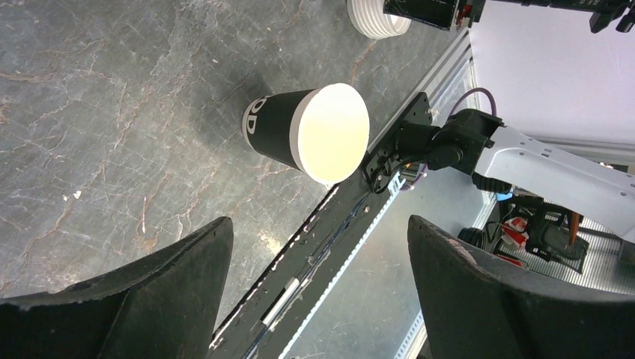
> In the real world, how long is the matt dark paper cup @ x=305, y=126, in centimetres?
~11.8 cm
> gripper aperture needed for the matt dark paper cup @ x=305, y=126, in centimetres?
~7.8 cm
